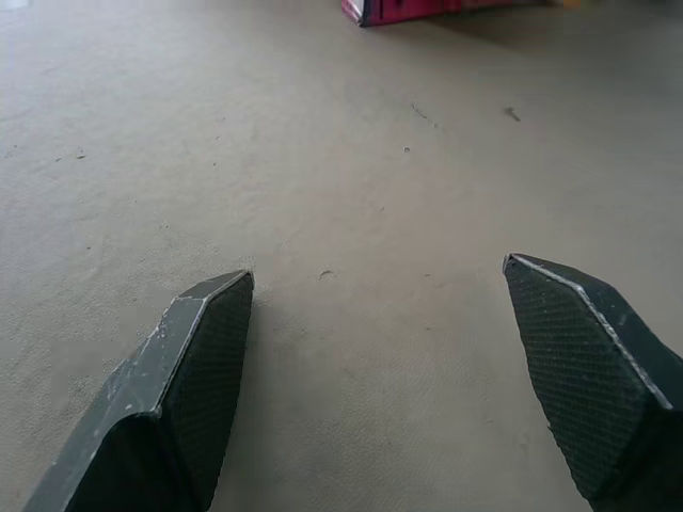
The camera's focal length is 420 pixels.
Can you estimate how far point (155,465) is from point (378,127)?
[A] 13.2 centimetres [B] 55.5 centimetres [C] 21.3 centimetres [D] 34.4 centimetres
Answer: [A]
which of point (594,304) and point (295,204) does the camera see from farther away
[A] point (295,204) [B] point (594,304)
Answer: [A]
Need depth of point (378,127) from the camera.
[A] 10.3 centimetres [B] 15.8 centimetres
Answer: [B]
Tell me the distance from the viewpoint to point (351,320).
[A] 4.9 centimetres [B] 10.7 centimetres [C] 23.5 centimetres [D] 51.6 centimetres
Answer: [B]
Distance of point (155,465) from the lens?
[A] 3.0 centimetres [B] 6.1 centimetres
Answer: [B]
